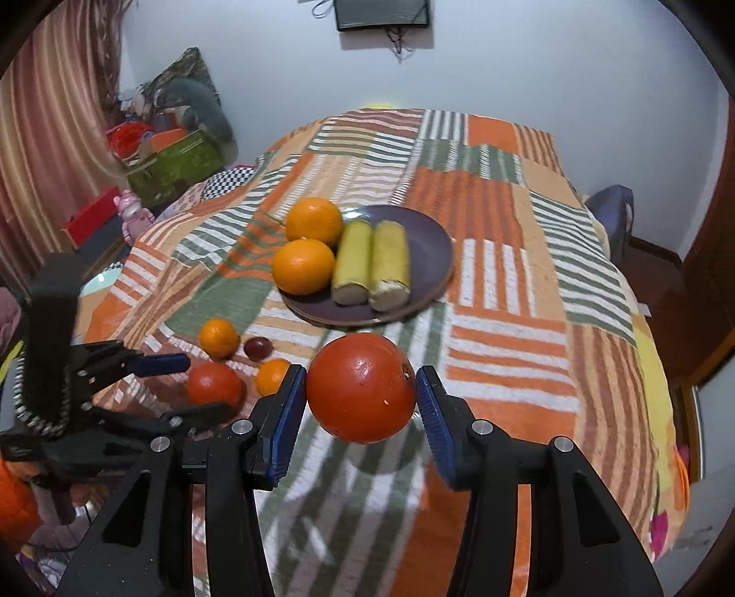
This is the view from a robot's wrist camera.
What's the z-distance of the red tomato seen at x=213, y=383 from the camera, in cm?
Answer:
18.7 centimetres
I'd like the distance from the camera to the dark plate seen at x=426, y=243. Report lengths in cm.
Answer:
30.4 centimetres
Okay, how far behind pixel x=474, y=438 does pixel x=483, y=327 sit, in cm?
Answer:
16.3 centimetres
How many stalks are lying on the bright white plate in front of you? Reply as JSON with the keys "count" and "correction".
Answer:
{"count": 2, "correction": "The plate is dark, not bright white."}
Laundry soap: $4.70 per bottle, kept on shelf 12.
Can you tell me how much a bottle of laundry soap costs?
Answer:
$4.70 per bottle
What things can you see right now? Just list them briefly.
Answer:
Plate, orange fruits, yellow-green stalks, red tomatoes, patterned bedspread, curtain, gripper
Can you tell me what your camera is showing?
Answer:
My gripper is holding a round red tomato over a bed with a striped patchwork cover, where more produce lies on and around a plate.
